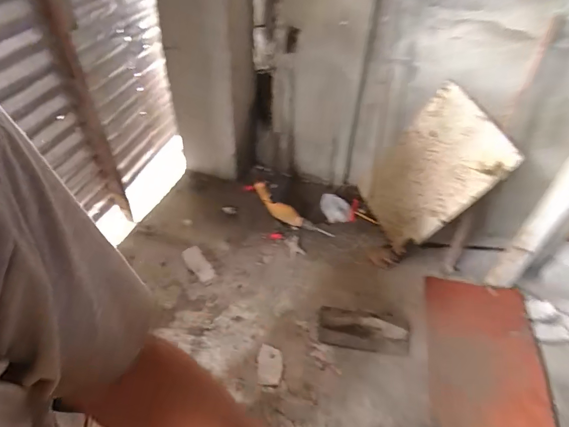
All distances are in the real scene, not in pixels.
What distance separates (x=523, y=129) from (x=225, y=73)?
1.186 m

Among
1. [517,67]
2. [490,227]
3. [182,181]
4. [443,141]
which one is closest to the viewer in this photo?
[517,67]

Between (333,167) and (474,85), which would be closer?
(474,85)

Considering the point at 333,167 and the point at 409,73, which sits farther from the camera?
the point at 333,167

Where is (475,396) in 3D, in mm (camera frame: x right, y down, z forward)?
(638, 609, 1274)

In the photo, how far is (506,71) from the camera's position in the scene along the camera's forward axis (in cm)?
132.5

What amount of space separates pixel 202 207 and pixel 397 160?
903 mm

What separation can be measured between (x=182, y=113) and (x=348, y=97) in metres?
0.758

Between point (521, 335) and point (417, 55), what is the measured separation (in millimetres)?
1080

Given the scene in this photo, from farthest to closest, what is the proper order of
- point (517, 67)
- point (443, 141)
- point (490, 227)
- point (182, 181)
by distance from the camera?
point (182, 181), point (490, 227), point (443, 141), point (517, 67)

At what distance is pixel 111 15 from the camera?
139.1 centimetres

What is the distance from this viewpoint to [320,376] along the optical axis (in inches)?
50.86

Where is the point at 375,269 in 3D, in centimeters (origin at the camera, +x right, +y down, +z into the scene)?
(38.1, 23.3, 160.8)

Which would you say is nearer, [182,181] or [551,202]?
[551,202]

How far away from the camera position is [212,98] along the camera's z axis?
167.4cm

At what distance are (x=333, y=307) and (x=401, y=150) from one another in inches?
28.81

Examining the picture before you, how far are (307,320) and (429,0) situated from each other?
3.893ft

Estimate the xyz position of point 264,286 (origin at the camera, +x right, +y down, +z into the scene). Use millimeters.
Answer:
(-77, 286, 1507)

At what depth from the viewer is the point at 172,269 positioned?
155.6 cm

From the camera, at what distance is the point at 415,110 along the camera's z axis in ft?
5.275

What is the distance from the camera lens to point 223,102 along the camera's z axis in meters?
1.675

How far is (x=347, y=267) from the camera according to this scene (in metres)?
1.609

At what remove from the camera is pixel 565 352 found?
1378 millimetres
